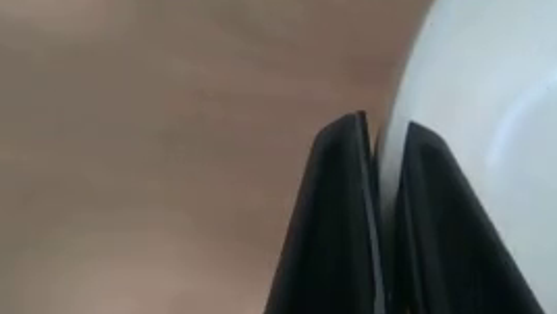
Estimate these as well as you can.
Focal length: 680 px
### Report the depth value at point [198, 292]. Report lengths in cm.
15.7 centimetres

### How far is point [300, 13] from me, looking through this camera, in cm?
17.7 centimetres

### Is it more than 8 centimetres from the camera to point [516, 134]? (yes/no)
yes

